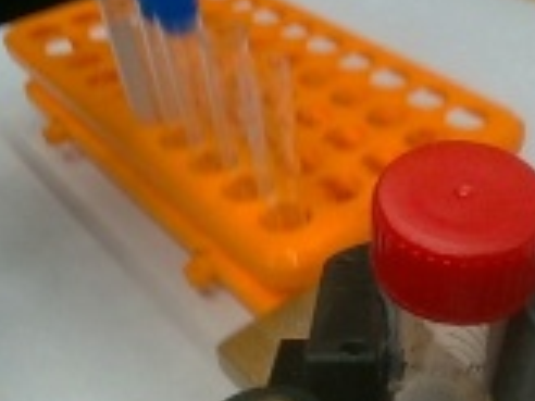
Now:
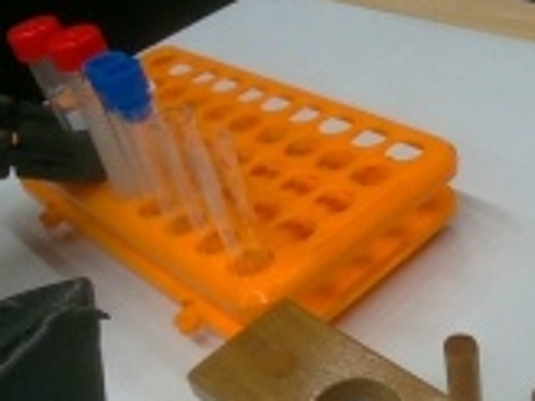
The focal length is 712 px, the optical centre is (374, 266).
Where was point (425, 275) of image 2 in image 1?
hidden
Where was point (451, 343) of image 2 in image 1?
hidden
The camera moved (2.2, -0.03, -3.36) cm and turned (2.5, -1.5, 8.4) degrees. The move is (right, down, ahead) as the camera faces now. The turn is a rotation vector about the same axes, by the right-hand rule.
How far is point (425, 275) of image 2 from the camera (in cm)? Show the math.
In image 1: hidden, so can't triangulate
Depth by eye ≈ 32.2 cm
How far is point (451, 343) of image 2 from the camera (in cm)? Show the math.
In image 1: hidden, so can't triangulate
Depth by eye ≈ 19.4 cm
